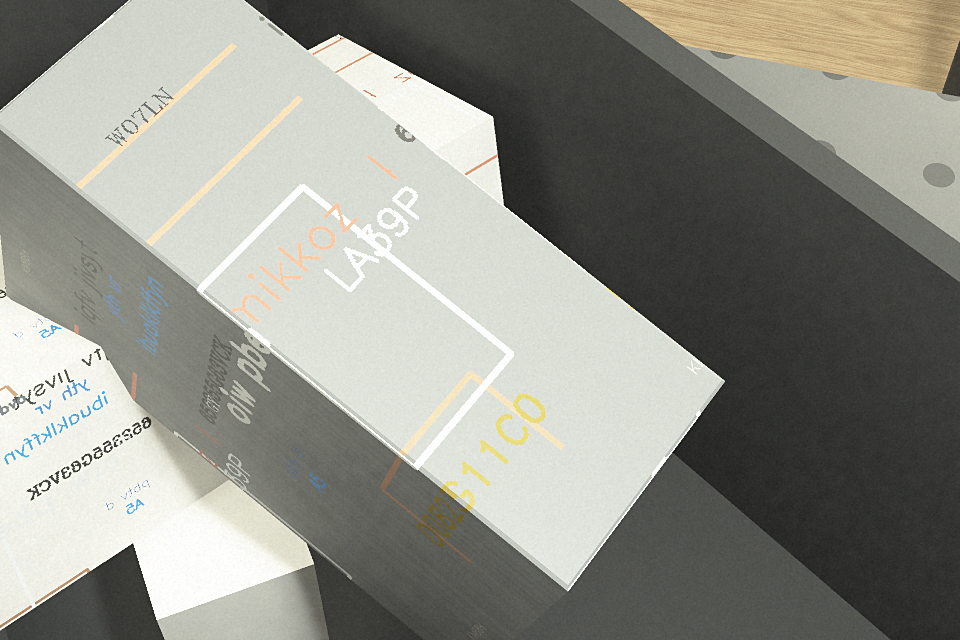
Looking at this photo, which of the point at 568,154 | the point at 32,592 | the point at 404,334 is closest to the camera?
the point at 404,334

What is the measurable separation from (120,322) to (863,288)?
0.18m

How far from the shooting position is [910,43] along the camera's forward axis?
1849 mm

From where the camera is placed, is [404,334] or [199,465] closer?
[404,334]

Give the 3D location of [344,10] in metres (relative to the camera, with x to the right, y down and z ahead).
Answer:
(-0.045, -0.103, 0.532)

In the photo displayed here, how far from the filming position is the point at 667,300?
1.582ft

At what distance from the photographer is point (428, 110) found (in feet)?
1.57

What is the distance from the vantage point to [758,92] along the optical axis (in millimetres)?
638

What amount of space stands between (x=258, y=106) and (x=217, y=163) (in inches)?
0.70

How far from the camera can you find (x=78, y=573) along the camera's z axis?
1.444 feet

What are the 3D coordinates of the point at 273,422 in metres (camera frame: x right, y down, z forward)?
(-0.048, 0.024, 0.371)

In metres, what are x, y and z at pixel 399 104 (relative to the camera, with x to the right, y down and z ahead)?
(-0.024, -0.065, 0.482)

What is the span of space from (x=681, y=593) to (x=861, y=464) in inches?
3.37

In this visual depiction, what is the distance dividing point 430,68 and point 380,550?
0.18 metres

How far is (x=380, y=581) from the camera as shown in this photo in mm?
405

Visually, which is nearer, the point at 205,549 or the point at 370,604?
the point at 205,549

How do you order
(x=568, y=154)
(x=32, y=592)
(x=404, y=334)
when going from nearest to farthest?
(x=404, y=334) < (x=32, y=592) < (x=568, y=154)

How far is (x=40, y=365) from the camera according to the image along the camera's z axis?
407 mm

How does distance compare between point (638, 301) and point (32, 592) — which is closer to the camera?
point (32, 592)

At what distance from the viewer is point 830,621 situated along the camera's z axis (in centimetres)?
50.5

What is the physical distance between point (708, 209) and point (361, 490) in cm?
13.3

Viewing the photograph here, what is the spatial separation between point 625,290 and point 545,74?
3.06 inches

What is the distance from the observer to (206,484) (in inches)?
18.06
